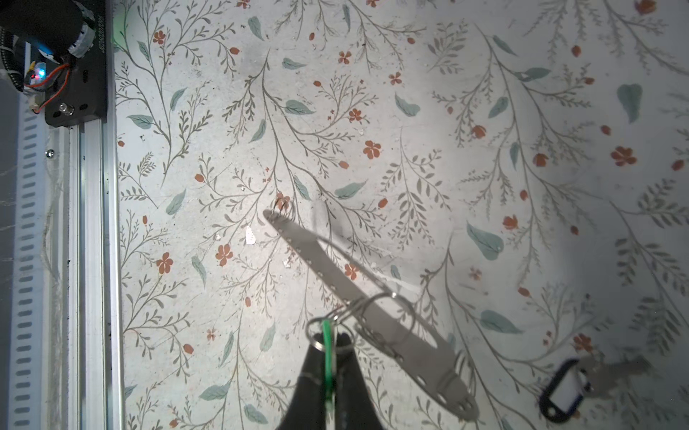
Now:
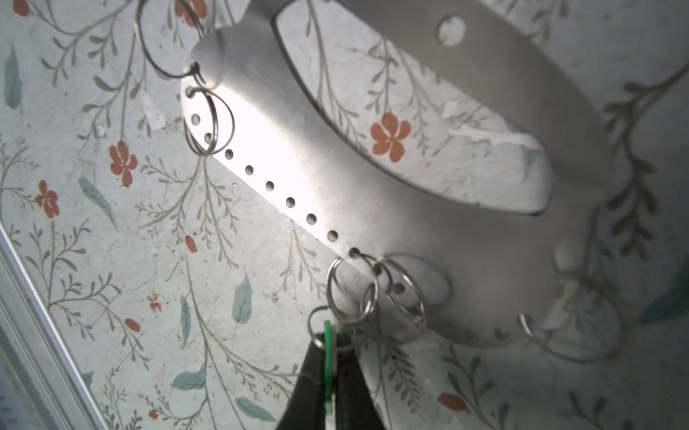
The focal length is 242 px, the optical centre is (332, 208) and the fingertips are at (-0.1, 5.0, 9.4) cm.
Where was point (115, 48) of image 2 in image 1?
[241, 207]
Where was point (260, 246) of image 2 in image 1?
[286, 308]
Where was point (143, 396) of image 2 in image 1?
[171, 406]
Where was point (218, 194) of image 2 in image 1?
[271, 279]
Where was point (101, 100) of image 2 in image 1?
[224, 224]
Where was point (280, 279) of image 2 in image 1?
[292, 326]
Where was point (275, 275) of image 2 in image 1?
[290, 324]
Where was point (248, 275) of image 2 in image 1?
[276, 323]
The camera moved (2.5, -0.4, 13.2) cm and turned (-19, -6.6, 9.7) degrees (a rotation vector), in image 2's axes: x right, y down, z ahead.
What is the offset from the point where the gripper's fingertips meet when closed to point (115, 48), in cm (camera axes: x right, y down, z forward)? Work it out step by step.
Match in image 1: (241, 207)
Lens distortion: small
With the camera's turn undone = (241, 207) rotated by (19, 6.6, -9.7) degrees = (263, 139)
Disparity in x = 263 − 115 = 148 px
Pixels from centre = 263 − 332 = -69 px
Depth = (focal length × move right − pixels from centre × move ahead) ÷ disparity = (242 × 2.5 − (-69) × 13.2) ÷ 148 = (605 − (-910.8)) ÷ 148 = 1515.8 ÷ 148 = 10.2 cm
Right of the camera ≈ -9.1 cm
Down from the camera ≈ -6.3 cm
From the fingertips = (right, down, depth) − fingertips = (-9.1, -6.3, 10.2) − (-0.1, 5.0, 9.4) = (-9.0, -11.3, 0.8) cm
Between the fingers? no
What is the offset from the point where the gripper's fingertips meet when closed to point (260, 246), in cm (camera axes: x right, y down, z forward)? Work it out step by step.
Match in image 1: (286, 308)
Lens distortion: small
With the camera's turn undone = (286, 308) rotated by (19, 6.6, -9.7) degrees = (326, 226)
Disparity in x = 326 − 260 = 66 px
Pixels from centre = 326 − 332 = -6 px
Depth = (focal length × move right − pixels from centre × move ahead) ÷ disparity = (242 × 2.5 − (-6) × 13.2) ÷ 66 = (605 − (-79.2)) ÷ 66 = 684.2 ÷ 66 = 10.4 cm
Right of the camera = (x − centre x) × depth ÷ focal length = (260 − 332) × 10.4 ÷ 242 = -3.1 cm
Down from the camera = (y − centre y) × depth ÷ focal length = (246 − 208) × 10.4 ÷ 242 = 1.6 cm
From the fingertips = (right, down, depth) − fingertips = (-3.1, 1.6, 10.4) − (-0.1, 5.0, 9.4) = (-3.0, -3.4, 1.0) cm
Between the fingers? no
